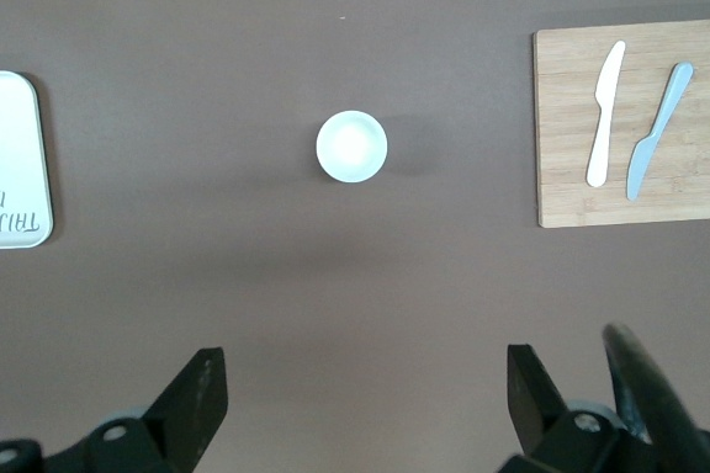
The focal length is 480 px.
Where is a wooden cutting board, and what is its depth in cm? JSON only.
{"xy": [697, 177], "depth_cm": 57.6}
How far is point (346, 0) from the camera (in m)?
0.570
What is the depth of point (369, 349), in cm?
61.9
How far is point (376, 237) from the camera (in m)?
0.603
